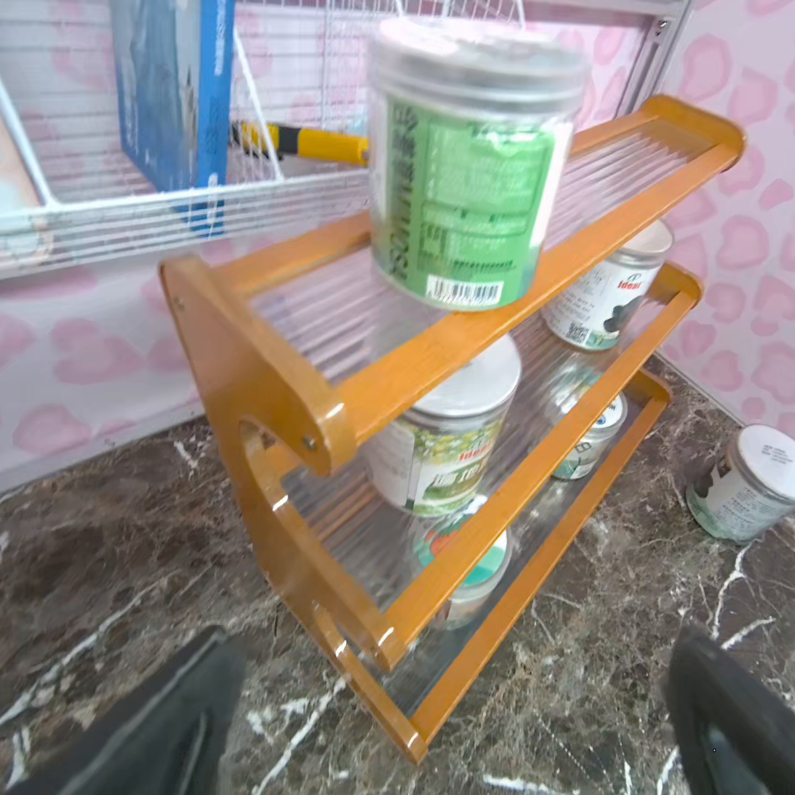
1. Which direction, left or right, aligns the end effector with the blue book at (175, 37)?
Left
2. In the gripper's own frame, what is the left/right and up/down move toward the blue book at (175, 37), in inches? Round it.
5 inches left / 5 inches up
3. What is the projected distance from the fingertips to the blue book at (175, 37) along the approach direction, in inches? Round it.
8 inches
